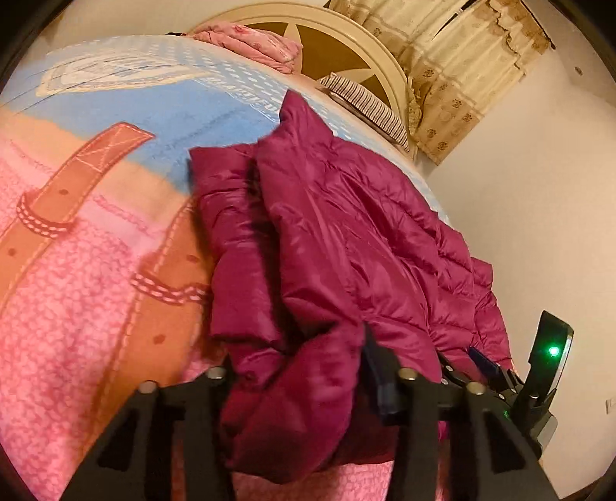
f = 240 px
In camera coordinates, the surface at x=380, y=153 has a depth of 71.8 centimeters.
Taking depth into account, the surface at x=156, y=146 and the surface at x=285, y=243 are 15.1 centimeters apart.
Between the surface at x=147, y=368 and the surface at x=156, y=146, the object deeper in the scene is the surface at x=156, y=146.
